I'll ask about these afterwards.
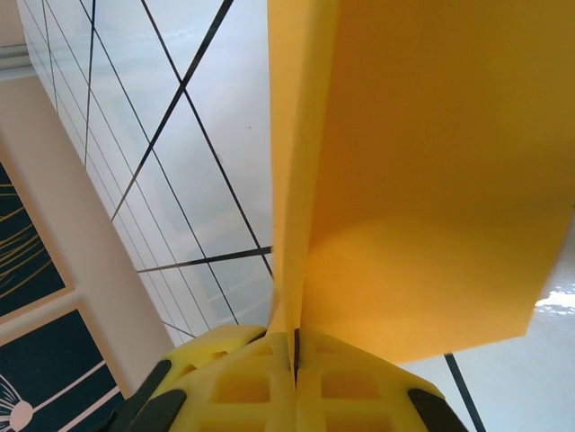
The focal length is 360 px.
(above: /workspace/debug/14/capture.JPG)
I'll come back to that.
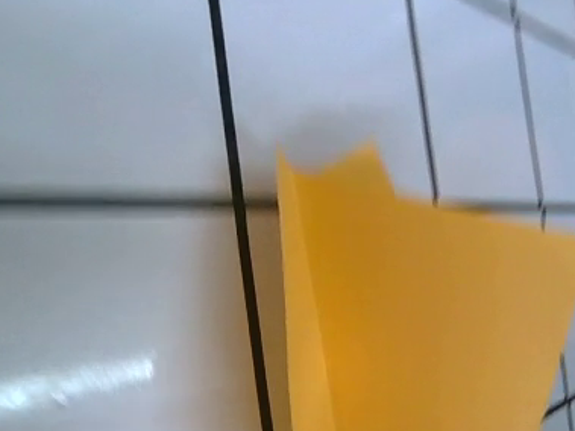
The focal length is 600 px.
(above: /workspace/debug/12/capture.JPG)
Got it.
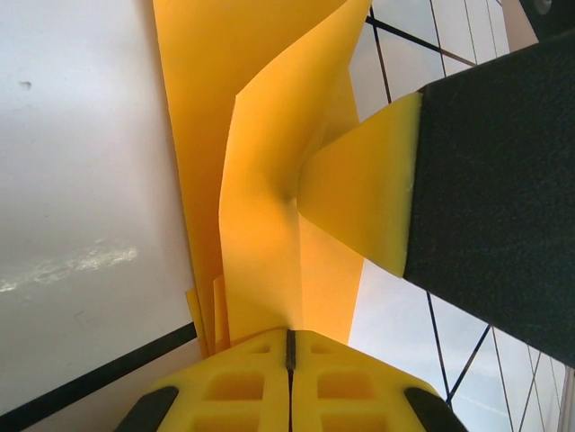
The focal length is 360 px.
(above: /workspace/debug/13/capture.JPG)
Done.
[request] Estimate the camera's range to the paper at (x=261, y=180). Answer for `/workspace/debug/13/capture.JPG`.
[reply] 9.2 centimeters
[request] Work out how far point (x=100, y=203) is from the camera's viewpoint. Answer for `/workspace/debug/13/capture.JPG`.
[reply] 7.3 centimeters
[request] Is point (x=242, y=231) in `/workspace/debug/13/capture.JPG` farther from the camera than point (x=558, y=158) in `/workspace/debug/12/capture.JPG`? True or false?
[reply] false
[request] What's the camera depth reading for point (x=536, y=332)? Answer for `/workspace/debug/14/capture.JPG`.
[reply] 9.2 centimeters
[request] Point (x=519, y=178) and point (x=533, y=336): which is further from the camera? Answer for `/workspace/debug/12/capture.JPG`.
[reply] point (x=519, y=178)
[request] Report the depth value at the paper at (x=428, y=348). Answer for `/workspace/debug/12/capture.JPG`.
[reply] 15.5 centimeters
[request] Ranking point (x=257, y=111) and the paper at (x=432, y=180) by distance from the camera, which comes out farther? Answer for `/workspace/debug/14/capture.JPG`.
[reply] point (x=257, y=111)
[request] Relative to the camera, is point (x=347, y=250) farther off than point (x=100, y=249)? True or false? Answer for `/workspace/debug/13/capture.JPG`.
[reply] true
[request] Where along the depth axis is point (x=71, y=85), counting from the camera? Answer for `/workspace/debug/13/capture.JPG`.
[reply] 7.1 centimeters
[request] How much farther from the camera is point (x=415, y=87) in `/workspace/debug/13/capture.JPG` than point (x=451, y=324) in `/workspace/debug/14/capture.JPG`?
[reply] 9.6 centimeters
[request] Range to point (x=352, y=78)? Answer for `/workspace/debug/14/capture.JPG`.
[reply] 9.7 centimeters
